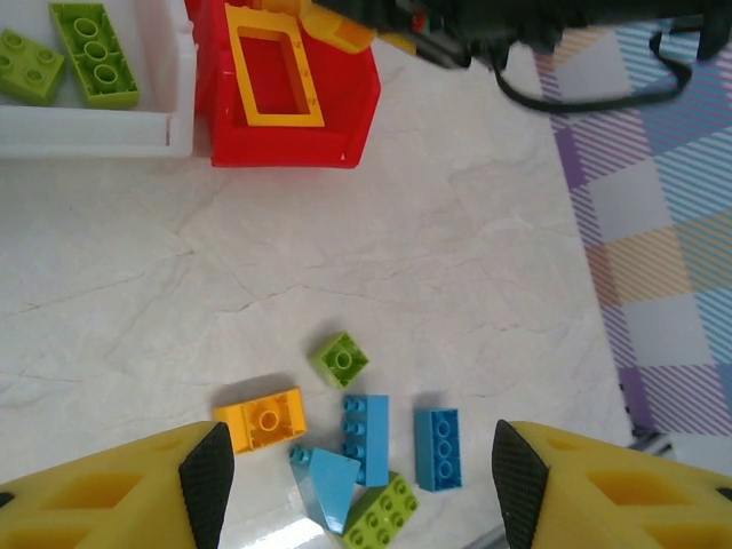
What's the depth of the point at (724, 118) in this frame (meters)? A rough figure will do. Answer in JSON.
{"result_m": 0.50}
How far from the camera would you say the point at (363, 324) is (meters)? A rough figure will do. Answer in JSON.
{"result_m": 0.38}
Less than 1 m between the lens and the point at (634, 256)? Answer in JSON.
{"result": true}
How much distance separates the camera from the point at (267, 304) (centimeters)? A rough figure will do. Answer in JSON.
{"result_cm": 34}
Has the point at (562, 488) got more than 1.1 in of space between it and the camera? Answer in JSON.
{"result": true}
